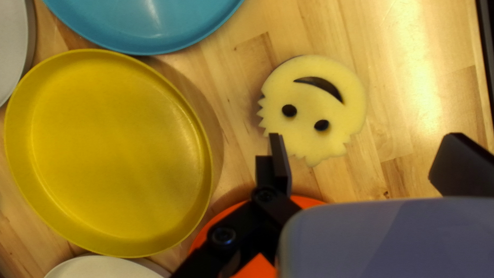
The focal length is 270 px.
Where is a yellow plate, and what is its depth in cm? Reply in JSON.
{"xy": [108, 154], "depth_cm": 33.6}
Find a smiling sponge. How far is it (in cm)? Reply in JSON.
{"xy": [324, 101], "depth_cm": 25.4}
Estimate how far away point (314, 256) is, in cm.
6.6
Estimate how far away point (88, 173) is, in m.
0.347
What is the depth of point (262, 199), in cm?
10.2
